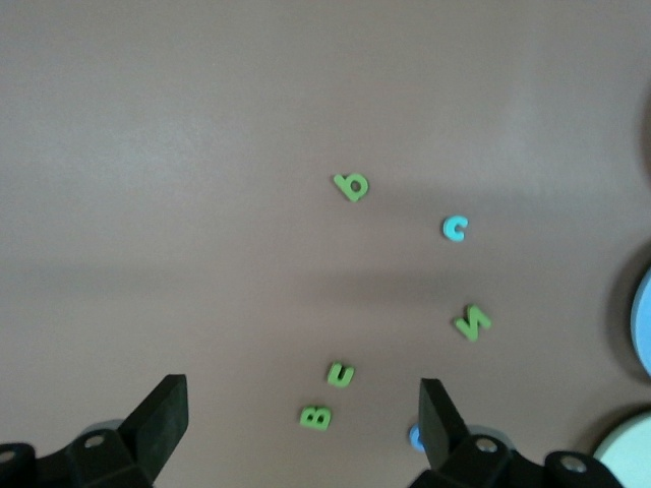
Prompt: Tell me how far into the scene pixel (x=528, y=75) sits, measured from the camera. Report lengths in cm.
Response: approximately 39.2 centimetres

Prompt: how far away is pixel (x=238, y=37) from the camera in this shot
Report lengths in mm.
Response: approximately 366 millimetres

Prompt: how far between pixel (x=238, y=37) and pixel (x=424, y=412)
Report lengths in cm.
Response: approximately 36.0 centimetres

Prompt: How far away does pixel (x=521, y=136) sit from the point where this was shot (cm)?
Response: approximately 40.4 centimetres

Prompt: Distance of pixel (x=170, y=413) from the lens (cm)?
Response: approximately 13.6 centimetres

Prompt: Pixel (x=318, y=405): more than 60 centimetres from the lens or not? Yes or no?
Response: no

